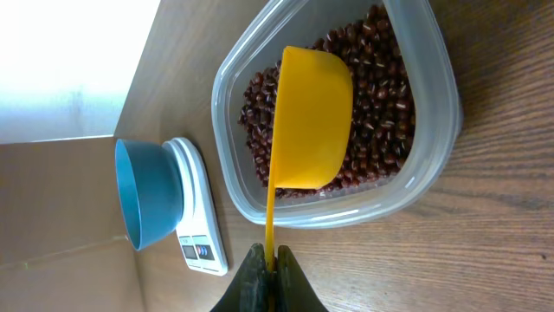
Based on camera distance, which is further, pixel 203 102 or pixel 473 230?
pixel 203 102

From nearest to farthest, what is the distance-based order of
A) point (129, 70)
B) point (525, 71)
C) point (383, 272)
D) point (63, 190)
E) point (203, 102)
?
point (525, 71)
point (383, 272)
point (203, 102)
point (129, 70)
point (63, 190)

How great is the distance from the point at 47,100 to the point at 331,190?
91.5 centimetres

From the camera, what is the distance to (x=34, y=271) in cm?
93.9

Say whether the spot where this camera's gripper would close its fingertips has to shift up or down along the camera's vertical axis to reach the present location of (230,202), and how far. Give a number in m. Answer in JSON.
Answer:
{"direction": "down", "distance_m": 0.028}

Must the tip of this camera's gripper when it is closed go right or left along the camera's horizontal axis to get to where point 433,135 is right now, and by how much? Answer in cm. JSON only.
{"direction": "right", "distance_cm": 5.2}

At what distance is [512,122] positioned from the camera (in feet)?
0.436

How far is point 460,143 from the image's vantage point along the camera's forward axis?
0.151 meters

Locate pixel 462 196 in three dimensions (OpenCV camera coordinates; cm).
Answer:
(10.4, 2.3, 15.4)

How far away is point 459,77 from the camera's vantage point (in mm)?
148

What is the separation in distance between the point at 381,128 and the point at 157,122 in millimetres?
566

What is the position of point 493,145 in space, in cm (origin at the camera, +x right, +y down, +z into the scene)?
(11.0, -0.5, 14.0)

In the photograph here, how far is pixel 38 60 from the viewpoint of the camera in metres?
0.605

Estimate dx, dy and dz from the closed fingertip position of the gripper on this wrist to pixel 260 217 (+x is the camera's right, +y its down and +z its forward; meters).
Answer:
(-0.009, 0.006, 0.087)

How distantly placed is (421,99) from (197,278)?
532 mm

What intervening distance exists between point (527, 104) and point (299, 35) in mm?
119

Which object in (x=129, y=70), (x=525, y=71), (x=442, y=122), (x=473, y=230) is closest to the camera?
(x=442, y=122)

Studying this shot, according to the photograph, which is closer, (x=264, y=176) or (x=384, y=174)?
(x=384, y=174)

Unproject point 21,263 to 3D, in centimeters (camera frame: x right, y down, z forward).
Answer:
(-84.2, 36.0, 92.7)

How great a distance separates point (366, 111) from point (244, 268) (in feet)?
0.393

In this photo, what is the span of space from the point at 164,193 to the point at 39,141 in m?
0.978

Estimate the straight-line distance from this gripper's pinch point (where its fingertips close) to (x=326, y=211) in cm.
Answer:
4.7

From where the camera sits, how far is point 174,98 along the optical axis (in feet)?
1.682

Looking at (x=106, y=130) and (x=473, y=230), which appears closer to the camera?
(x=473, y=230)

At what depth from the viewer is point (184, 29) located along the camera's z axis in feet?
1.444

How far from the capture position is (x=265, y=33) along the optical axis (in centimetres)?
16.5

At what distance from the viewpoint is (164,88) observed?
55.3 centimetres
